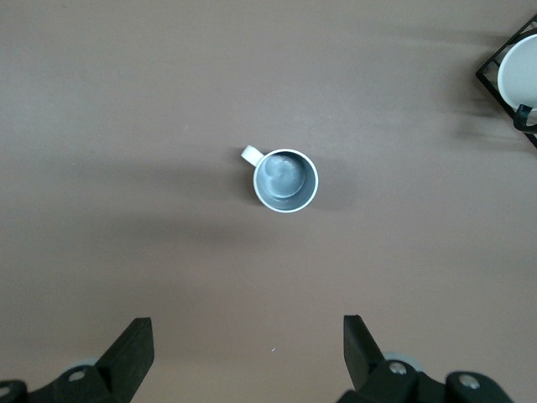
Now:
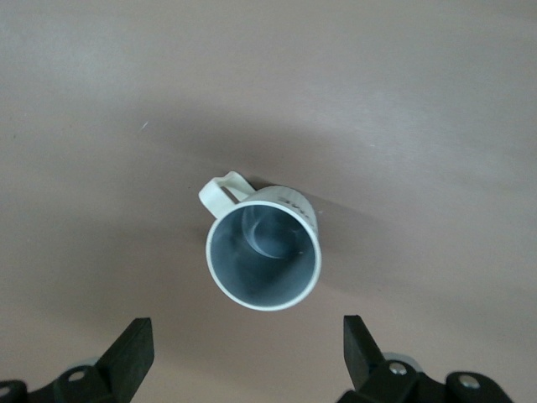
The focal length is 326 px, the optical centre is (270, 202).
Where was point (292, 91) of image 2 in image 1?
[277, 92]
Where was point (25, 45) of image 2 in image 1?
[95, 88]
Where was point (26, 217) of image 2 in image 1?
[104, 208]
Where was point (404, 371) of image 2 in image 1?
on the gripper
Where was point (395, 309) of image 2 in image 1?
[362, 214]
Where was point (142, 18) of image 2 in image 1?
[175, 61]
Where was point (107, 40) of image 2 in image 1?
[153, 77]
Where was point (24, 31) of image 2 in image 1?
[94, 79]
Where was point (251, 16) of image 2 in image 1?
[245, 51]
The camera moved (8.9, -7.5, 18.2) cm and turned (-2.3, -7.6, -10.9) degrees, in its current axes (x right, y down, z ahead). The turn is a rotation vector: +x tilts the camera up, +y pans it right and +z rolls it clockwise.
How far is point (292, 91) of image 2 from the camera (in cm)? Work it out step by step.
Match in image 1: (277, 92)
Lens distortion: small
Without the rotation = (277, 92) rotated by (2.3, 7.6, 10.9) degrees = (344, 83)
Parallax in x = 344 − 292 = 52 px
Pixels from centre = 344 − 270 = 74 px
Depth = (focal length × move right − pixels from centre × move ahead) ÷ parallax = (326 × 8.9 − 74 × 18.2) ÷ 52 = (2901.4 − 1346.8) ÷ 52 = 1554.6 ÷ 52 = 29.9 cm
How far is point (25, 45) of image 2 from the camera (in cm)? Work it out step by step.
Match in image 1: (95, 88)
Lens distortion: small
Without the rotation = (95, 88) rotated by (2.3, 7.6, 10.9) degrees = (169, 54)
Parallax in x = 169 − 25 = 144 px
Pixels from centre = 169 − 270 = -101 px
Depth = (focal length × move right − pixels from centre × move ahead) ÷ parallax = (326 × 8.9 − (-101) × 18.2) ÷ 144 = (2901.4 − (-1838.2)) ÷ 144 = 4739.6 ÷ 144 = 32.9 cm
